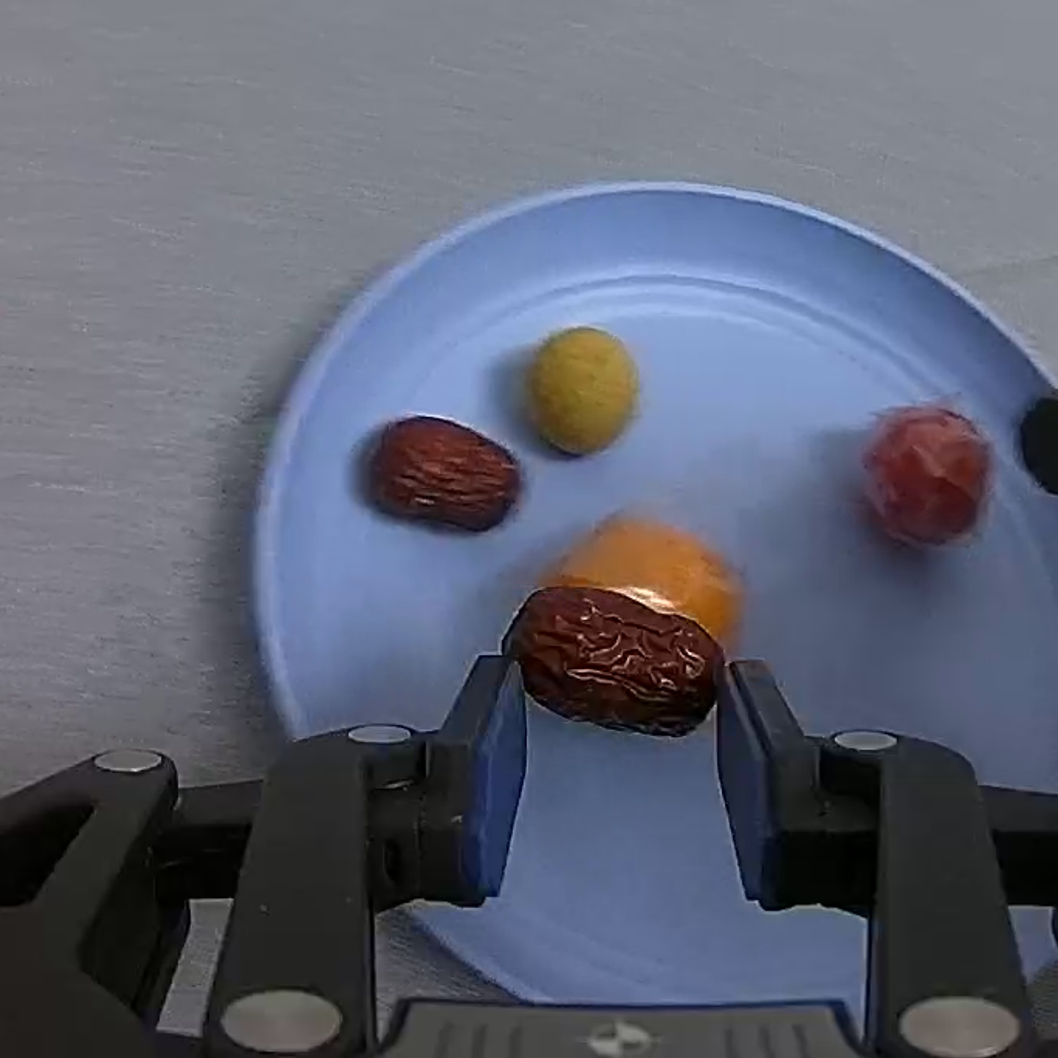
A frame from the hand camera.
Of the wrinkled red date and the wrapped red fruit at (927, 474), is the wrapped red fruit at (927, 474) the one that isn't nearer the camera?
Yes.
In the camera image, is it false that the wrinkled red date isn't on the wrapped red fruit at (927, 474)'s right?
No.
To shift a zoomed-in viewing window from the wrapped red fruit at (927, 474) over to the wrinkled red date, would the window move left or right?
Left.
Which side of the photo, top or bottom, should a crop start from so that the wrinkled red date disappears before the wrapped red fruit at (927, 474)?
Bottom.
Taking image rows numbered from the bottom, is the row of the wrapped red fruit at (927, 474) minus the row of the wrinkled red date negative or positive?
Positive.
